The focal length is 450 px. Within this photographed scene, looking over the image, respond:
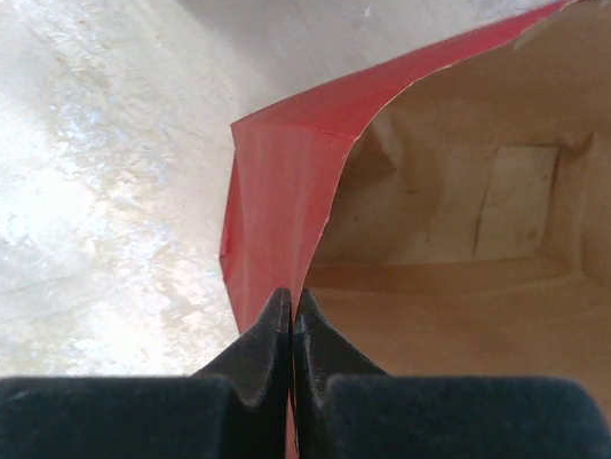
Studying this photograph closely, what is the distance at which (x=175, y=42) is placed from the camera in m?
0.332

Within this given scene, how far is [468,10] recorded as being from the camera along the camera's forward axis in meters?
0.387

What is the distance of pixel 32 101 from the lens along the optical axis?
0.315 meters

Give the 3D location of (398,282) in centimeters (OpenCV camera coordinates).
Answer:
(7.5, 4.3, 36.4)

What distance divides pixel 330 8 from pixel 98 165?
0.215 m

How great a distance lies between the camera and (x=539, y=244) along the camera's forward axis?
1.300 ft

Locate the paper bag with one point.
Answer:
[274, 186]

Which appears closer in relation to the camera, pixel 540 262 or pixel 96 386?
pixel 96 386

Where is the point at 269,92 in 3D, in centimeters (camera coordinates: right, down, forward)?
(-2.9, -10.8, 35.8)

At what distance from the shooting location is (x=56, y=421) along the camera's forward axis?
1.24 inches

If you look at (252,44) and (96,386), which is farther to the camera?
(252,44)

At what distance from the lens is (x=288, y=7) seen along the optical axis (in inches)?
13.70

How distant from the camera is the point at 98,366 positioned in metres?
0.370

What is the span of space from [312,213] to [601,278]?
350mm

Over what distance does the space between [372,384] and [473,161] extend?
34.6 centimetres

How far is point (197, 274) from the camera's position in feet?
1.230

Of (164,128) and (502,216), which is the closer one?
(164,128)

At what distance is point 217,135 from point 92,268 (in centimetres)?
14.5
